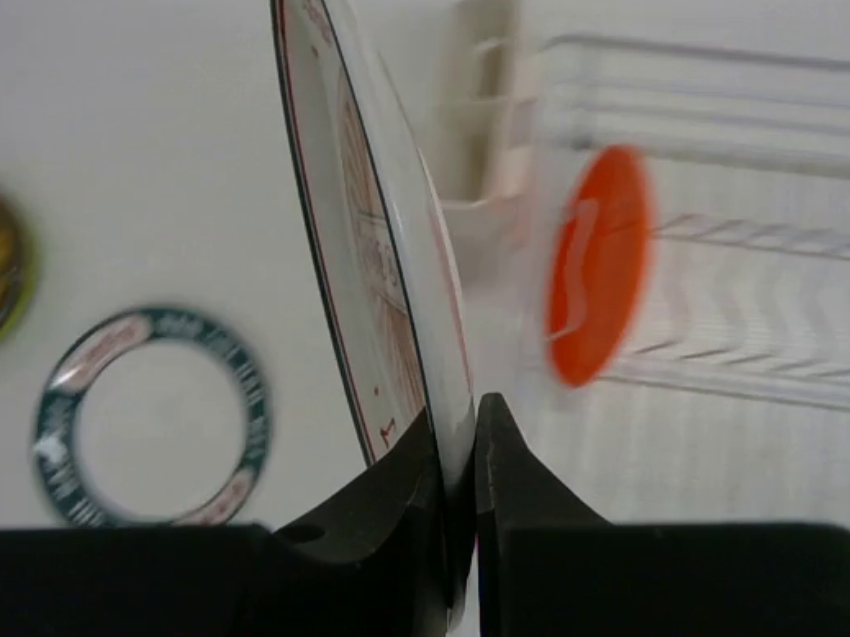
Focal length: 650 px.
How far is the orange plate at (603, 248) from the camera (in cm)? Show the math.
Actual size: about 14.5 cm
Edges: (576, 385), (626, 146)
Apparent size = sqrt((626 - 576)^2 + (385 - 146)^2) = 244 px
Distance = focal length * actual size / apparent size = 650 * 14.5 / 244 = 38.6 cm
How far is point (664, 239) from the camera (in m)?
0.475
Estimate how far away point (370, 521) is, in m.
0.078
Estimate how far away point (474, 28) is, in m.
0.359
